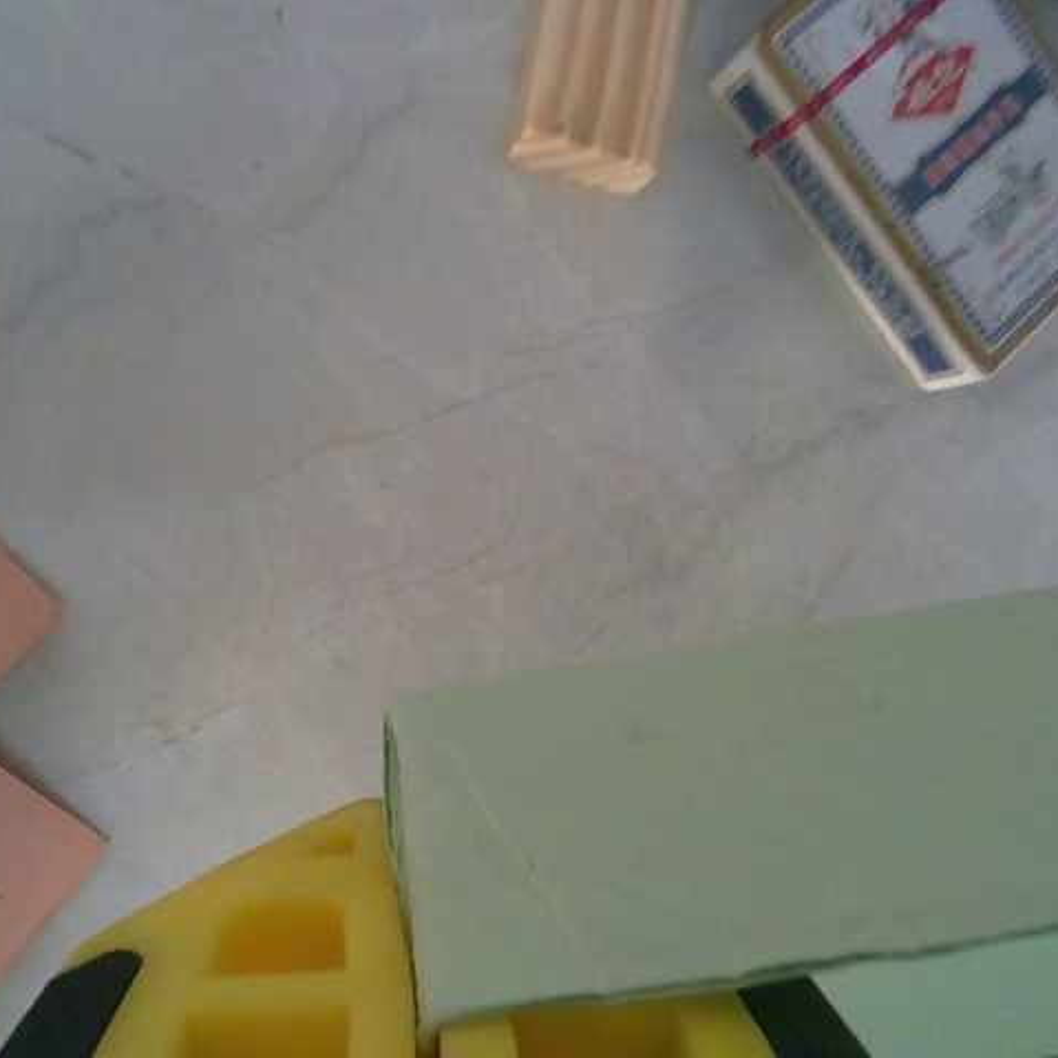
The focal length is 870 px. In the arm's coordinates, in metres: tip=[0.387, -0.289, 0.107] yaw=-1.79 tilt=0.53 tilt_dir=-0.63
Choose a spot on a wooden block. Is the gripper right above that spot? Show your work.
Wooden block: pixel (599, 89)
Going straight down, the gripper lands at: (328, 715)
Gap right in the picture ~ 0.052 m
Gap up in the picture ~ 0.124 m
Picture right, in the arm's axes = (cos(yaw), sin(yaw)) = (cos(-1.79), sin(-1.79)) = (-0.217, -0.976)
Picture up, in the arm's axes = (-sin(yaw), cos(yaw)) = (0.976, -0.217)
Move = gap right * picture right + gap up * picture up = 0.052 * (-0.217, -0.976) + 0.124 * (0.976, -0.217) = (0.110, -0.078) m
Goal = tip + move = (0.387, -0.289) + (0.110, -0.078) = (0.497, -0.367) m
Distance to move = sqrt(0.110**2 + (-0.078)**2) = 0.135 m
Lined up (within 0.02 m)? 0.135 >= 0.02, so no
